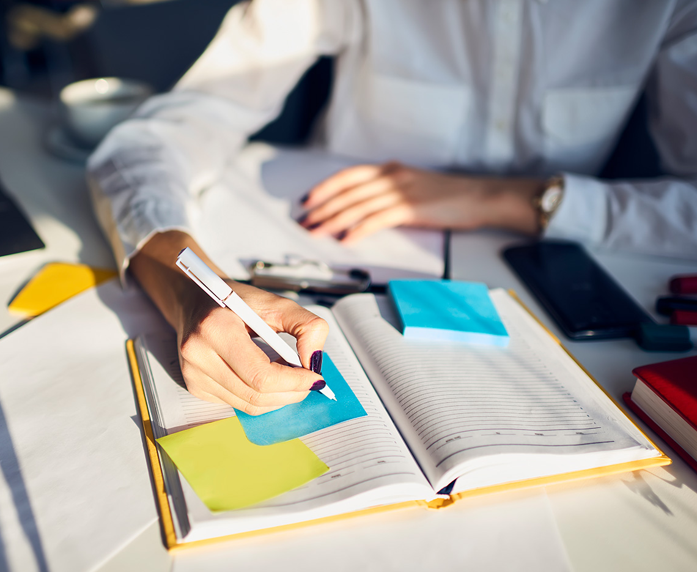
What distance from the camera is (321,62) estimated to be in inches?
47.8

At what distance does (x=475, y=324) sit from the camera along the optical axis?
21.9 inches

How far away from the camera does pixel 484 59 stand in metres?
0.94

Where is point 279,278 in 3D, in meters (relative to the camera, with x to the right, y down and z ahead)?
(-0.09, -0.01, 0.63)

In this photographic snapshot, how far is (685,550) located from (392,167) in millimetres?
678

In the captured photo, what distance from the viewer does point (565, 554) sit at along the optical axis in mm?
384

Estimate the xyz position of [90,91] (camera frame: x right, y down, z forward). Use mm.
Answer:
(-518, -390, 996)

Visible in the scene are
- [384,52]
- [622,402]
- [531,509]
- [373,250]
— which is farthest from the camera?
[384,52]

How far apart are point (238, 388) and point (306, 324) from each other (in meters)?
0.08

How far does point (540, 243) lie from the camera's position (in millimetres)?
805

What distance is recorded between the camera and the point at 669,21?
2.82 feet

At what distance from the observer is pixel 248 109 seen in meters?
0.94

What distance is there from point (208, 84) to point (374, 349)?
0.64m

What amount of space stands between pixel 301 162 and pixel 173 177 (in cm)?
31

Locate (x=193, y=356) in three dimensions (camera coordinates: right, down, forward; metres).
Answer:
(-0.14, 0.06, 0.44)

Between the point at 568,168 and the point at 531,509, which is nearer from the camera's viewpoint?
the point at 531,509

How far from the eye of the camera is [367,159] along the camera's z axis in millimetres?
1073

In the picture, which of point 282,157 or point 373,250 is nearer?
point 373,250

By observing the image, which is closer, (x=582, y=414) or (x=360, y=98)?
(x=582, y=414)

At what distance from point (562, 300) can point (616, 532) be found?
319 millimetres

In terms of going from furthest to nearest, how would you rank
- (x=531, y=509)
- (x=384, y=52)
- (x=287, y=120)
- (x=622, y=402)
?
(x=287, y=120), (x=384, y=52), (x=622, y=402), (x=531, y=509)

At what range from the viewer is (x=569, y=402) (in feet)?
1.60

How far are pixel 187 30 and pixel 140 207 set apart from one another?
0.97m
